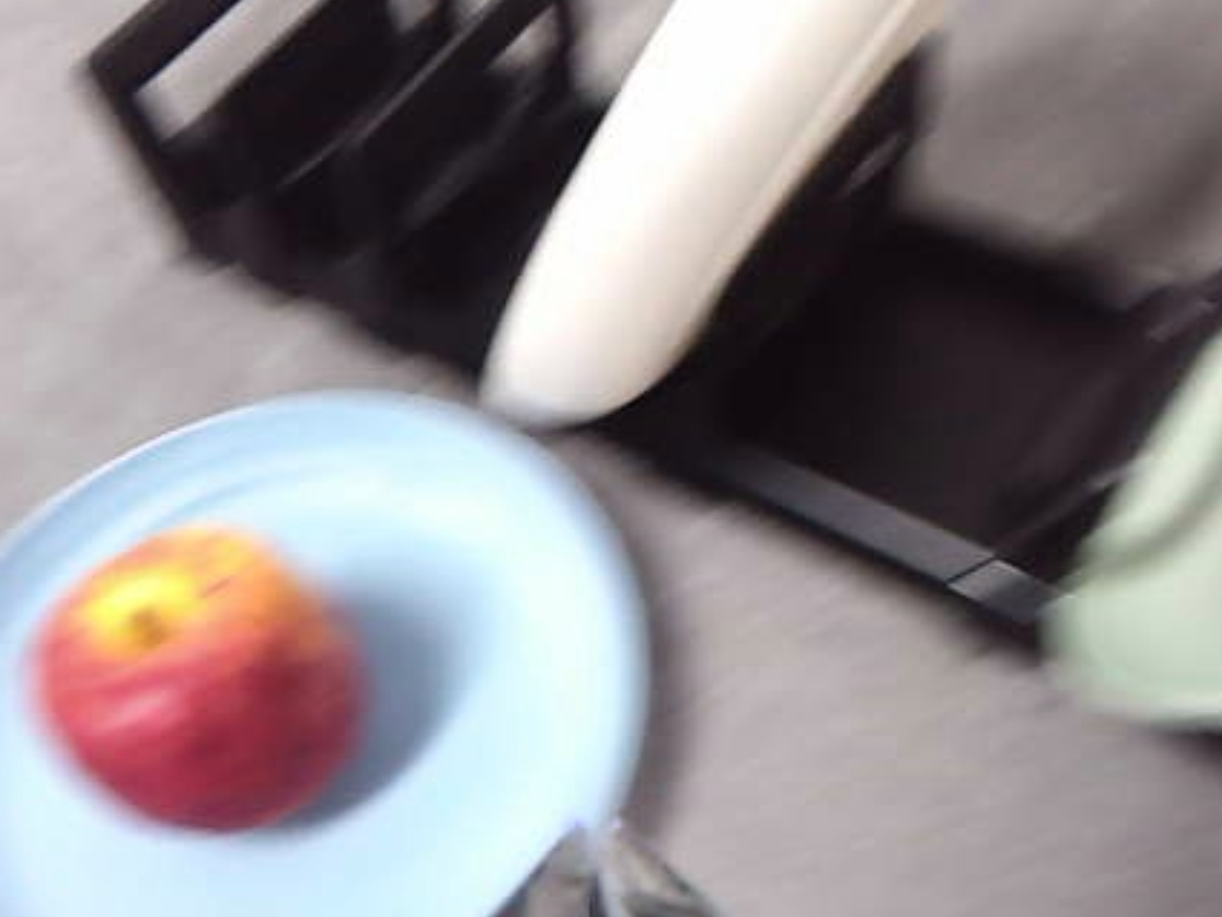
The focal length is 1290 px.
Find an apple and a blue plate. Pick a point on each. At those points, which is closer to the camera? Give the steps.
Apple: at (199, 671), depth ≈ 28.6 cm
Blue plate: at (432, 653), depth ≈ 35.9 cm
Comparison: 28.6 < 35.9
Answer: apple
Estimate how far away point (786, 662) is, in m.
0.344
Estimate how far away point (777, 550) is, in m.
0.362
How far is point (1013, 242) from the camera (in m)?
0.377
